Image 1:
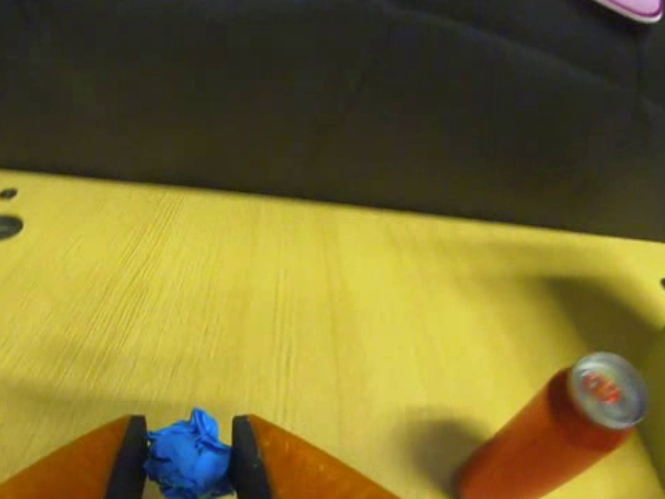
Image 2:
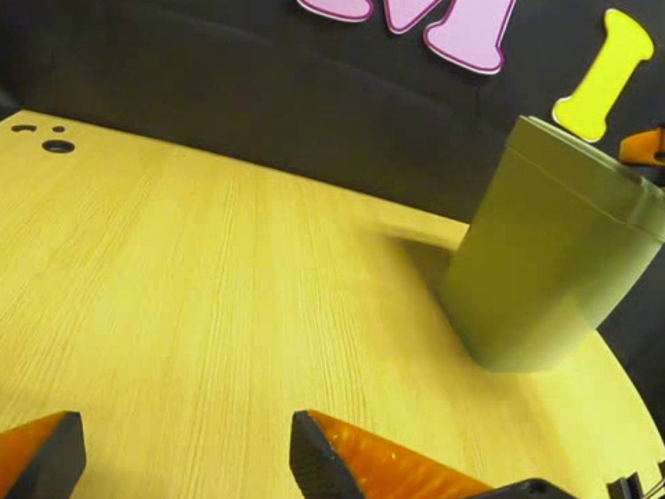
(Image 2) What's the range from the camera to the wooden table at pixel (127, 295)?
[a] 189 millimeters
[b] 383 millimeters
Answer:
[b]
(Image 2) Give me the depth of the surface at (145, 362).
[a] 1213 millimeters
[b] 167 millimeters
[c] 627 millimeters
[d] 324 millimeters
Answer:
[d]
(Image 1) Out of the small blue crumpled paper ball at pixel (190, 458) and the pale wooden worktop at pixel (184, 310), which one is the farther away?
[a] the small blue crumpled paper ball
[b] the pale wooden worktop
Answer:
[b]
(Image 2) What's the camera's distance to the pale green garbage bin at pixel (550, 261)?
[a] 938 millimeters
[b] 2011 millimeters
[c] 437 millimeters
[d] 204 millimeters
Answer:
[c]
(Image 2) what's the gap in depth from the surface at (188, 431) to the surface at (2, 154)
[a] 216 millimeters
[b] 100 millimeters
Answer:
[a]
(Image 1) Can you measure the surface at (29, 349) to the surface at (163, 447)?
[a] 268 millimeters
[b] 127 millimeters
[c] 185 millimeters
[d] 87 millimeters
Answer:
[c]
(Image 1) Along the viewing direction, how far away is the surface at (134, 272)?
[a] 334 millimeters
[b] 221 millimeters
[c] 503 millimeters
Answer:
[a]
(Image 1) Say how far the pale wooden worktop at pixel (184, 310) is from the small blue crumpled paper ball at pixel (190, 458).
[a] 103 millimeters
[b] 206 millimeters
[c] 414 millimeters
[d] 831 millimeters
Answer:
[b]
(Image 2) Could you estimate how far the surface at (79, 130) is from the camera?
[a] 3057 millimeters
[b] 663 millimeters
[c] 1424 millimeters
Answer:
[b]
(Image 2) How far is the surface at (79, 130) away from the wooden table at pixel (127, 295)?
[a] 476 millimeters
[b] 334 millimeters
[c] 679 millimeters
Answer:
[a]
